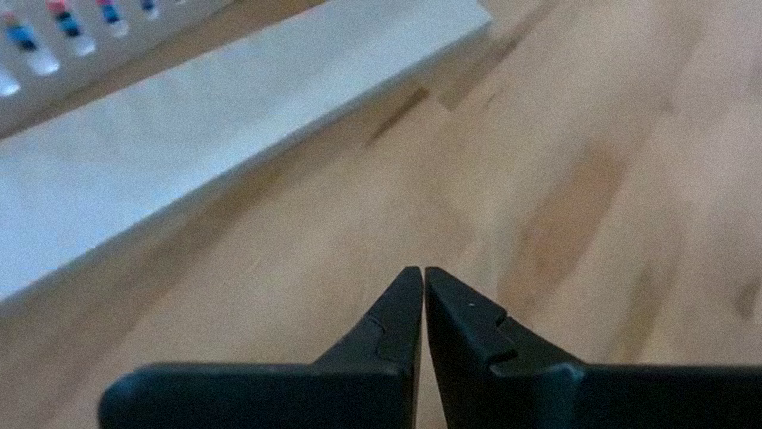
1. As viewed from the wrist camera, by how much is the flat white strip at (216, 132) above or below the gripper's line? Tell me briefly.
Nudge it 0.035 m up.
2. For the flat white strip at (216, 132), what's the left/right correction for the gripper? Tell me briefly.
0.079 m to the left to line up with the flat white strip at (216, 132).
